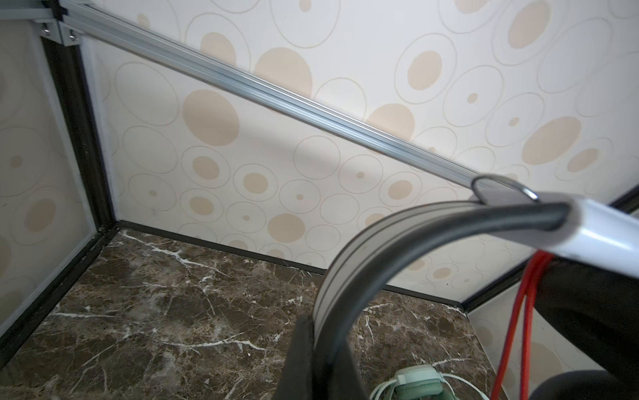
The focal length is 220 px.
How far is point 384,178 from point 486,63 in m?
0.261

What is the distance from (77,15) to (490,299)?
122.7 cm

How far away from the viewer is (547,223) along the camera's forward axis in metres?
0.064

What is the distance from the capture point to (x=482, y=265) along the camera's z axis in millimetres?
740

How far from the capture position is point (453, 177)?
0.492m

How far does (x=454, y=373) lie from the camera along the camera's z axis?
2.051 ft

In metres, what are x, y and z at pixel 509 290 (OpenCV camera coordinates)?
(0.657, 0.290, 0.762)

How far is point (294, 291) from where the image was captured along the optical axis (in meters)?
0.608

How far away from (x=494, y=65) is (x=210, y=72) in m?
0.480

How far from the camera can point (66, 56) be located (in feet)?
1.135

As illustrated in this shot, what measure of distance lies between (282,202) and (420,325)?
55.8 centimetres

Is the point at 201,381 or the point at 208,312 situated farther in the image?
the point at 208,312

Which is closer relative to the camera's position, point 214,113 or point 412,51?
point 412,51

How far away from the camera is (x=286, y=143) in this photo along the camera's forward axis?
471 mm

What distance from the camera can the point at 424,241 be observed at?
2.52 inches

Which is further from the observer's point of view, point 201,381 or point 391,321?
point 391,321

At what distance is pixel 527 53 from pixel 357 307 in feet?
1.741

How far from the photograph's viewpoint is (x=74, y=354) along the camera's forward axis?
0.372 metres

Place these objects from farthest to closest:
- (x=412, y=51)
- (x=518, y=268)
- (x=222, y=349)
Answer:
(x=518, y=268) > (x=222, y=349) > (x=412, y=51)

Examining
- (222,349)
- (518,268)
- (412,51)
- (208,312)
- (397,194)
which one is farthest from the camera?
(518,268)

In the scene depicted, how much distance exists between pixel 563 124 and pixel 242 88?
62.8 centimetres

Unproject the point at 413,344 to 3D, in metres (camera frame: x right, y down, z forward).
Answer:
(0.276, 0.385, 0.639)

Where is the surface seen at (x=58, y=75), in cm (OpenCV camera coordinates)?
(-41.1, -18.4, 35.5)
